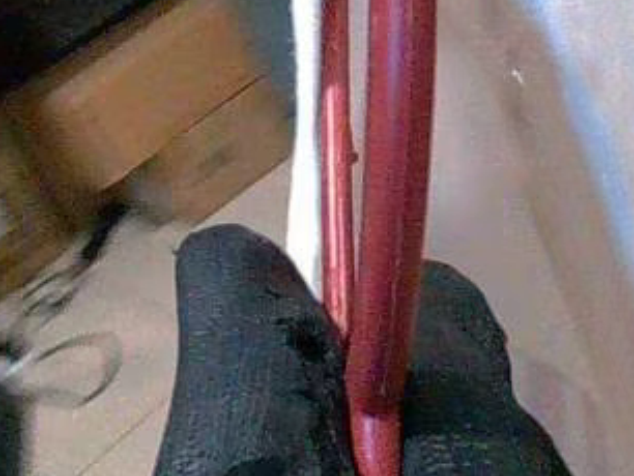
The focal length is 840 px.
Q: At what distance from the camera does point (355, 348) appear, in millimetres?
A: Estimated at 66 millimetres.
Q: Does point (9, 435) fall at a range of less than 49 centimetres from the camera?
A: no
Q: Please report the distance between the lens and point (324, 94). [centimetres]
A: Close to 10.9 centimetres.
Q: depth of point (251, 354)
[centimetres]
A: The depth is 6.8 centimetres.
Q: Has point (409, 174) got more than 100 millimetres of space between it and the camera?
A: no
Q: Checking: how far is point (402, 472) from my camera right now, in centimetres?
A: Estimated at 6.3 centimetres.
